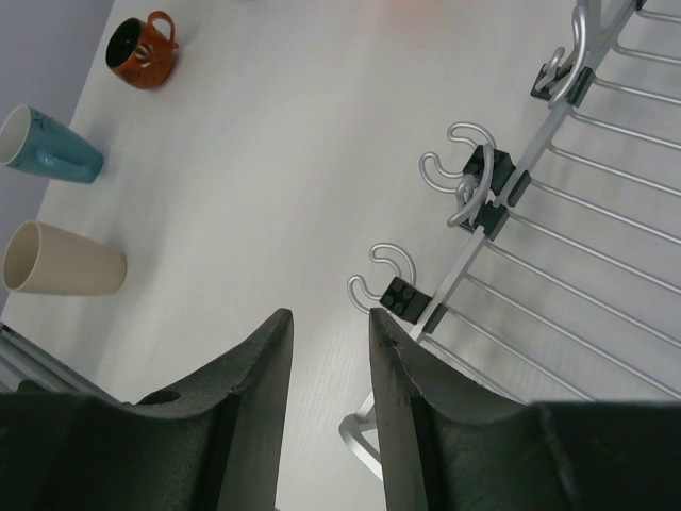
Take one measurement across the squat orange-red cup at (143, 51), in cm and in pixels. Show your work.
Real size ~ 9.4 cm
Endpoints: (107, 59), (177, 45)
Apparent size = sqrt((177 - 107)**2 + (59 - 45)**2) = 71 px
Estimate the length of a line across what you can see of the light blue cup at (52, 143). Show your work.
Real size ~ 7.3 cm
Endpoints: (37, 175), (62, 125)
Apparent size = sqrt((62 - 37)**2 + (175 - 125)**2) = 56 px
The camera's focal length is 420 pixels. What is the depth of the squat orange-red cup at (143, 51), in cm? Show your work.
Distance from the camera = focal length * real size / apparent size = 420 * 9.4 / 71 = 55.6 cm
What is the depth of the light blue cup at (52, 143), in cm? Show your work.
Distance from the camera = focal length * real size / apparent size = 420 * 7.3 / 56 = 54.8 cm
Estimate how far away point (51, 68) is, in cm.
69.9
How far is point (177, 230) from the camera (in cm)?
48.5
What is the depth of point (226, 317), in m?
0.417
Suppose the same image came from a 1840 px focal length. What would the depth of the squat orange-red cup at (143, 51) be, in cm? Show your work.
Distance from the camera = focal length * real size / apparent size = 1840 * 9.4 / 71 = 243.6 cm
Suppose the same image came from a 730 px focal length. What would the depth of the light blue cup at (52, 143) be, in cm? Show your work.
Distance from the camera = focal length * real size / apparent size = 730 * 7.3 / 56 = 95.2 cm
